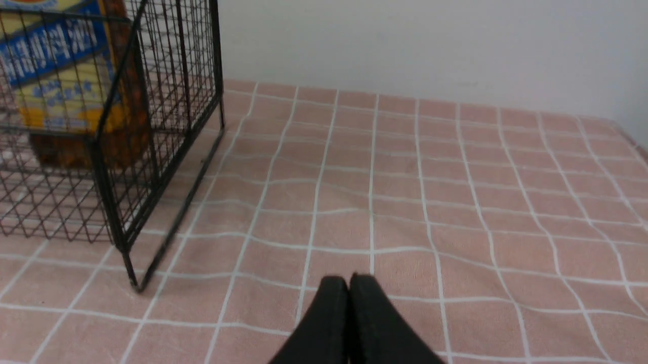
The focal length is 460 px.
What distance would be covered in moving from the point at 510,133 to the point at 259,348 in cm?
39.1

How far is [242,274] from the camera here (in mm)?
324

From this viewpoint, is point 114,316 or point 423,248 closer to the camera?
point 114,316

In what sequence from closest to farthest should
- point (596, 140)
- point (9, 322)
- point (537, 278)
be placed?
point (9, 322)
point (537, 278)
point (596, 140)

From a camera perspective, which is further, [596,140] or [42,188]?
[596,140]

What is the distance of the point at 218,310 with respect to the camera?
297mm

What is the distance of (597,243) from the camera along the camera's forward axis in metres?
0.382

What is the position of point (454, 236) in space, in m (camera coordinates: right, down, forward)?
(0.099, 0.038, 0.376)

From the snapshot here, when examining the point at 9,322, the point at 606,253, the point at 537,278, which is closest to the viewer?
the point at 9,322

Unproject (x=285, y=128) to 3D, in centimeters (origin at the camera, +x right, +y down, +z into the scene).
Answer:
(-5.4, -6.9, 50.9)

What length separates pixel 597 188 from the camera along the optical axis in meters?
0.451

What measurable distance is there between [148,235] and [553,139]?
1.441ft

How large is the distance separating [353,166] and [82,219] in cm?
23.9

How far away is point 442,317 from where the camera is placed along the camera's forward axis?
12.01 inches

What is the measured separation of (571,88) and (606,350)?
0.372 m

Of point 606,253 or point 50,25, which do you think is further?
point 606,253

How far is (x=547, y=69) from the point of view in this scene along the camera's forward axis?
55.2cm

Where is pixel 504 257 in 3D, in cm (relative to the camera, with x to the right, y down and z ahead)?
(13.3, 5.2, 35.9)

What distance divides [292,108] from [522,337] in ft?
1.186

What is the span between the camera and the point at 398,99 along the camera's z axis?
1.932 ft

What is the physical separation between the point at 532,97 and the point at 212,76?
0.387 m

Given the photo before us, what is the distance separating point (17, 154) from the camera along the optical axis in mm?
421

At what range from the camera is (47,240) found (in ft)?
1.109
